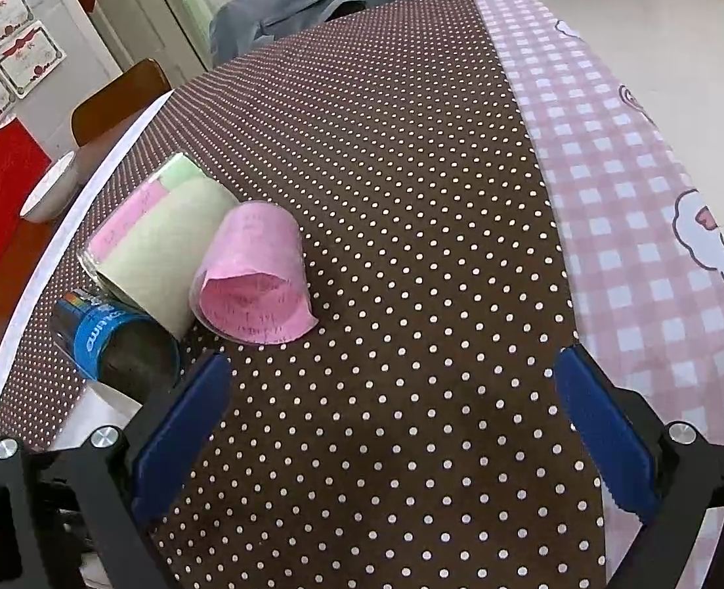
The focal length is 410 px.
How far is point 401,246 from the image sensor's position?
0.825 ft

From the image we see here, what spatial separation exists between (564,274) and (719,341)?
9.4cm

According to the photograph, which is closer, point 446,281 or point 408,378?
point 408,378

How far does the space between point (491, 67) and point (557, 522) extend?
364mm

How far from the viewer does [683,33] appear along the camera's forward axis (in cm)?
128.4

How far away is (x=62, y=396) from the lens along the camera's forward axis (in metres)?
0.302

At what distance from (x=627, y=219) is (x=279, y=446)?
9.22 inches

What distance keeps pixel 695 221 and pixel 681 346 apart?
0.083m

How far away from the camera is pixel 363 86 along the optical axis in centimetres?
39.3

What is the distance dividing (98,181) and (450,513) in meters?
0.702

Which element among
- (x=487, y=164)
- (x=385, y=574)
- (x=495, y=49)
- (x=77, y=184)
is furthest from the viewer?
(x=77, y=184)

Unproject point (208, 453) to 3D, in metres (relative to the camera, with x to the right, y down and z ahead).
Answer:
(-0.093, 0.098, 0.220)

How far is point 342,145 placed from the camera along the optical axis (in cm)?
33.9

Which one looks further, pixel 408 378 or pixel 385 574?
pixel 408 378

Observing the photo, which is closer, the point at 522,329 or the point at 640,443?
the point at 640,443

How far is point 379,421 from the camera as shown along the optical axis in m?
0.196

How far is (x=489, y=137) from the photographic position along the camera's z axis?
0.273 m

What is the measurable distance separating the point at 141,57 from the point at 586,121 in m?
2.602

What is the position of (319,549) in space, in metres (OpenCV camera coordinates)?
(-0.023, 0.125, 0.168)

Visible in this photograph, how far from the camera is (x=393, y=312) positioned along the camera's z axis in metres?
0.228

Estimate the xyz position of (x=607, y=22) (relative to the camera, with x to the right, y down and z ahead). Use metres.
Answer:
(1.340, -1.453, 1.540)

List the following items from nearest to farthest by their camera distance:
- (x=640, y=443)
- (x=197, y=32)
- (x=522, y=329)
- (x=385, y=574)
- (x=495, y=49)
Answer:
(x=640, y=443) < (x=385, y=574) < (x=522, y=329) < (x=495, y=49) < (x=197, y=32)

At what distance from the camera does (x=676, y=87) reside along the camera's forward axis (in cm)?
113.7
